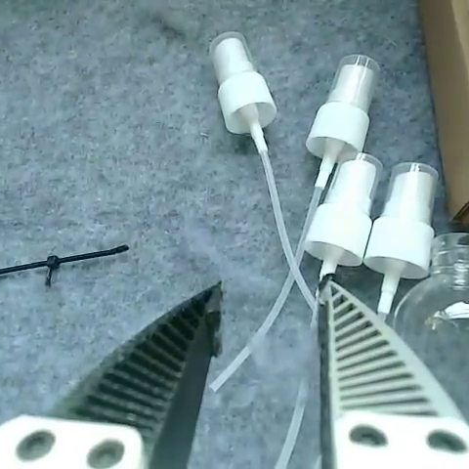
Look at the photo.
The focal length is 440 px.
Next: overall length of the loose spray tops at (x=352, y=209). Measure in metres. Return JSON. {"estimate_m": 0.046}
gripper aperture needed for the loose spray tops at (x=352, y=209)? Measure in metres. Return JSON. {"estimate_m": 0.018}
